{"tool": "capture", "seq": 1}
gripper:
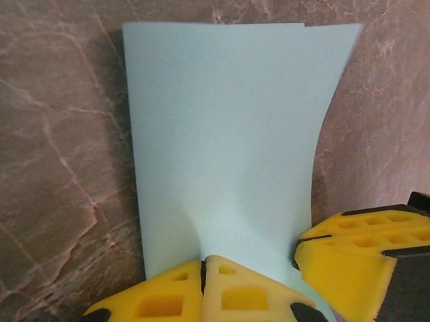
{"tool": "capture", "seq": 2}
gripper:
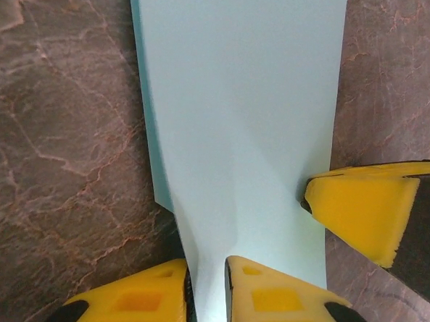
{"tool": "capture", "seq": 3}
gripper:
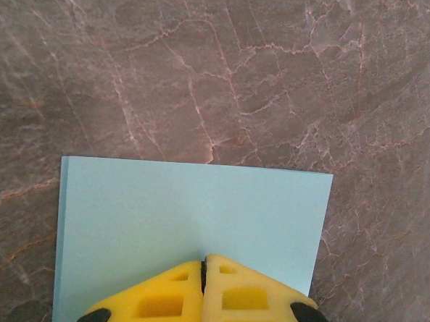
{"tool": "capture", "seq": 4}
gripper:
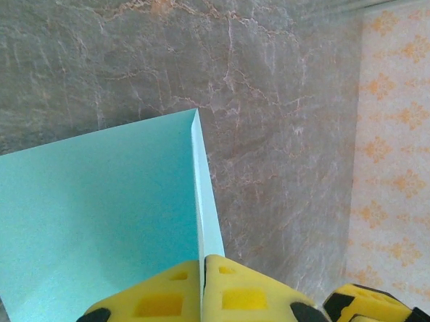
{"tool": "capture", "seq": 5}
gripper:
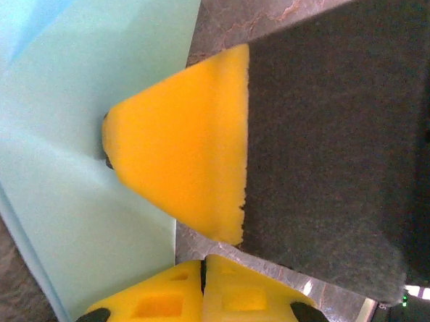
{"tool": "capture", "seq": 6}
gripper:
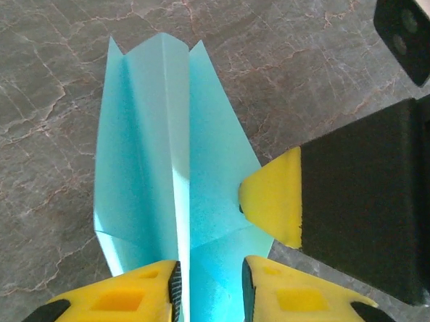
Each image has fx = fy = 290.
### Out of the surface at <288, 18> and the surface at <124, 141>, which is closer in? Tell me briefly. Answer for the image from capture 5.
Looks like the surface at <124, 141>.

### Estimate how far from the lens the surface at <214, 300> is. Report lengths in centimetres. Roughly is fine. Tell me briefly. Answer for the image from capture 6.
I'd say 12 cm.

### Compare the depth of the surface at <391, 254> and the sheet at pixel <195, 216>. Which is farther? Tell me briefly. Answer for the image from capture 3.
The surface at <391, 254>, by depth.

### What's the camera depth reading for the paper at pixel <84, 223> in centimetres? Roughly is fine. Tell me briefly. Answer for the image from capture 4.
Approximately 10 cm.

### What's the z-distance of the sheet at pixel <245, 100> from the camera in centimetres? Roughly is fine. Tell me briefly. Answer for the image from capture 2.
10 cm from the camera.

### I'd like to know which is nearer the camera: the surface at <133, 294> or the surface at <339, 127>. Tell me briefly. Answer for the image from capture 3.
That's the surface at <133, 294>.

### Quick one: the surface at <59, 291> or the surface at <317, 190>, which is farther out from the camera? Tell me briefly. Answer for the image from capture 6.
The farther one is the surface at <59, 291>.

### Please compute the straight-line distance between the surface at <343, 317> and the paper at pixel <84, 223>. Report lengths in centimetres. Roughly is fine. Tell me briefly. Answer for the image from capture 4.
About 19 cm apart.

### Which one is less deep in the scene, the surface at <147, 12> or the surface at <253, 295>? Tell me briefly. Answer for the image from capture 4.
The surface at <253, 295>.

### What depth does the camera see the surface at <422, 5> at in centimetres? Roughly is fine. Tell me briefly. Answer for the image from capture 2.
Looks like 19 cm.

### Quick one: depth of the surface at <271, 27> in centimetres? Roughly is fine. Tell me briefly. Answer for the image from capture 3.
It's about 10 cm away.

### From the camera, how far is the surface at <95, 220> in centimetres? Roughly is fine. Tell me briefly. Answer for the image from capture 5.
Maybe 7 cm.

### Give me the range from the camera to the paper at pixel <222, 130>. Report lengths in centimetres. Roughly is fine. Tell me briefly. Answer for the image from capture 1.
That's 9 cm.

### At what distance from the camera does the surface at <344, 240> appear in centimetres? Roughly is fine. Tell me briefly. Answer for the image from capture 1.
Maybe 13 cm.

